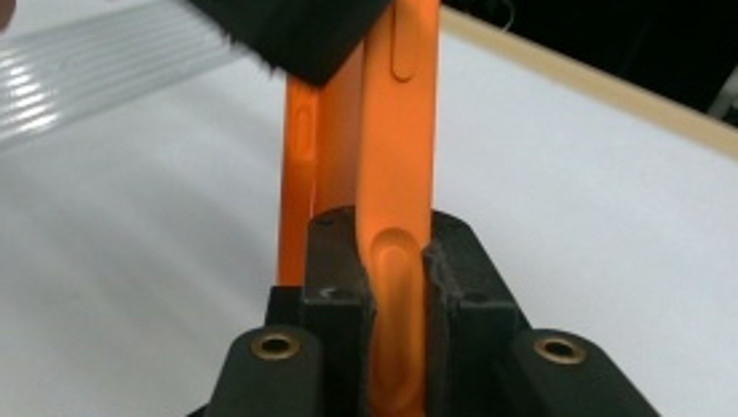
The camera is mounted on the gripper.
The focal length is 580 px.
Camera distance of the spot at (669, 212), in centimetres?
That's 31.1 centimetres.

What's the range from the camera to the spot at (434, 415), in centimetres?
The depth is 7.7 centimetres.

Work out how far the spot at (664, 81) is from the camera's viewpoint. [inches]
Roughly 53.6 inches.

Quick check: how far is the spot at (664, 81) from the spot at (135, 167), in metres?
I get 1.368 metres.

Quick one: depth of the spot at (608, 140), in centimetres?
Its depth is about 35.7 centimetres.

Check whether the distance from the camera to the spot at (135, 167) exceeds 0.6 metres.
no

